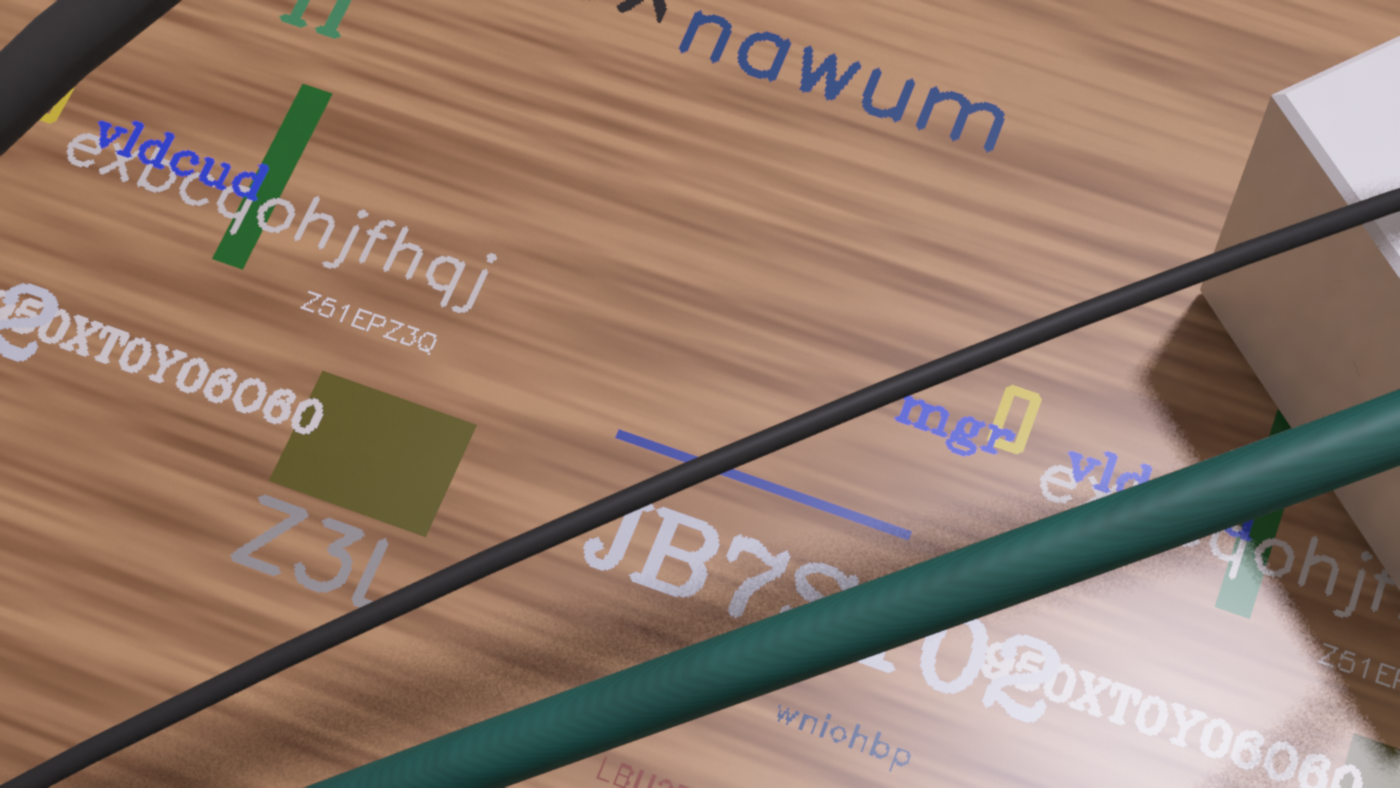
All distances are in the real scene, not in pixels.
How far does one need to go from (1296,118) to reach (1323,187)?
1.6 centimetres

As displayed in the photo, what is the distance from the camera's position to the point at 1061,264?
685 millimetres

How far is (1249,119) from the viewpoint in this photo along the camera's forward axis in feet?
2.31

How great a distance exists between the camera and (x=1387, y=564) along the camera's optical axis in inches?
25.42

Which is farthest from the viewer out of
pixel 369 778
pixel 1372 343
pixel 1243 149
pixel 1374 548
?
pixel 1243 149

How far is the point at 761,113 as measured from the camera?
705 mm

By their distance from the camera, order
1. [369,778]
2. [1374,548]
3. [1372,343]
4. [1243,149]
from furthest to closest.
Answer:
1. [1243,149]
2. [1374,548]
3. [1372,343]
4. [369,778]

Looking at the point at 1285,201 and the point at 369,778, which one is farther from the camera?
the point at 1285,201

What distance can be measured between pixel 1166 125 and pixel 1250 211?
7.7 cm

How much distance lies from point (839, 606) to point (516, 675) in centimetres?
26.3

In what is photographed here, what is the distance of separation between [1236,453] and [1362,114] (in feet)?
0.74

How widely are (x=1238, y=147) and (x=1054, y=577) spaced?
0.34 m

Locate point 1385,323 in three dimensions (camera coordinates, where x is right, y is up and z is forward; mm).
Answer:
(151, 16, 591)

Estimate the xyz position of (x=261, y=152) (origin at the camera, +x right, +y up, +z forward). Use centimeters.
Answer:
(-11.5, 6.3, 70.0)

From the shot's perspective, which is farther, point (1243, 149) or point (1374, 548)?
point (1243, 149)

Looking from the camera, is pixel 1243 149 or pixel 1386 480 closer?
pixel 1386 480

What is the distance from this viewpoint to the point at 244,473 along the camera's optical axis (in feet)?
2.17

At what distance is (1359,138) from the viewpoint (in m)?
0.59

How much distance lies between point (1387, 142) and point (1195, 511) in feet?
0.76

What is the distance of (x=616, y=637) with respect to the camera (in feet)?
2.11

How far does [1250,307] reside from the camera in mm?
655

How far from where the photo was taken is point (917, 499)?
658 mm

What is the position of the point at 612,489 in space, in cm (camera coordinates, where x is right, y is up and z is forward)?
(-2.2, -2.3, 65.9)
